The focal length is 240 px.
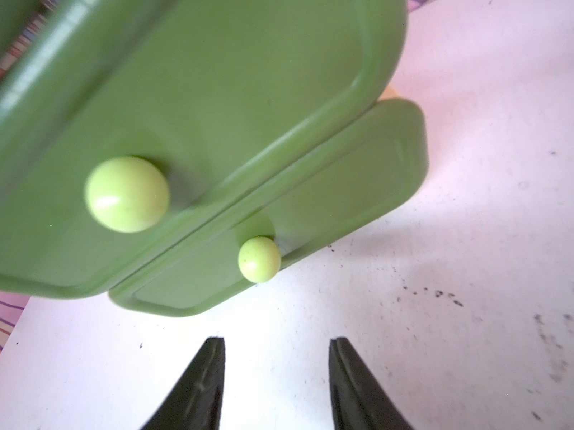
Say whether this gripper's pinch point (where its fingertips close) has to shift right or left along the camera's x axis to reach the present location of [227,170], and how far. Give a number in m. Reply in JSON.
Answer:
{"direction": "left", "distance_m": 0.020}

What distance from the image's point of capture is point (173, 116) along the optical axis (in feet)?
0.230

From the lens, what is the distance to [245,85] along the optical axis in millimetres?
69

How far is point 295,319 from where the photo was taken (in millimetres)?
155

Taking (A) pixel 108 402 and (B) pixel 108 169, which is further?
(A) pixel 108 402

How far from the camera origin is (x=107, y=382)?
0.747 feet

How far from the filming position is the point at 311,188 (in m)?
0.110

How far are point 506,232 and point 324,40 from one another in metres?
0.120

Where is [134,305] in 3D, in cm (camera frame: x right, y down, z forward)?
(-9.6, 5.3, 15.0)

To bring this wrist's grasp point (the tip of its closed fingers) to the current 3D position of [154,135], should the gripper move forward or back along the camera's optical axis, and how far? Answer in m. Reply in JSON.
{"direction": "back", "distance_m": 0.023}

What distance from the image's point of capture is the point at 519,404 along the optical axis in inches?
3.73

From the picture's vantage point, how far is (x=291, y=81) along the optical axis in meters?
0.071

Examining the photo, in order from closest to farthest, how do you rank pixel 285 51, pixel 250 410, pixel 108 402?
pixel 285 51 < pixel 250 410 < pixel 108 402

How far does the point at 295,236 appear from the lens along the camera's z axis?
0.140 meters

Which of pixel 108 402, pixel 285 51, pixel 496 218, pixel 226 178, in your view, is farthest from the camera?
pixel 108 402

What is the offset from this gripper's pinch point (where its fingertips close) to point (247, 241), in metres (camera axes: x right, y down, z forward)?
(-0.020, -0.037, 0.037)

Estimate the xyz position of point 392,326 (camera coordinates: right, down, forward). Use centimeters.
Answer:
(5.4, 5.4, 12.6)

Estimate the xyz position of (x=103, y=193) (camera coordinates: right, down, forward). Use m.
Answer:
(-0.055, -0.006, 0.070)

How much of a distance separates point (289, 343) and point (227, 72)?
0.463 feet

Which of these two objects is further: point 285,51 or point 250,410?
point 250,410

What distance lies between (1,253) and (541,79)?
10.55 inches

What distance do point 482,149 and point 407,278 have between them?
8.0cm

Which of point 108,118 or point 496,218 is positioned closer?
point 108,118

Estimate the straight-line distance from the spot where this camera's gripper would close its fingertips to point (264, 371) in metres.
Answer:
0.071

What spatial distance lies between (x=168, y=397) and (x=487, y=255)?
14.1cm

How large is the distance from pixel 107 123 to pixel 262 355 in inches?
5.74

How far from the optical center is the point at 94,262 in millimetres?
110
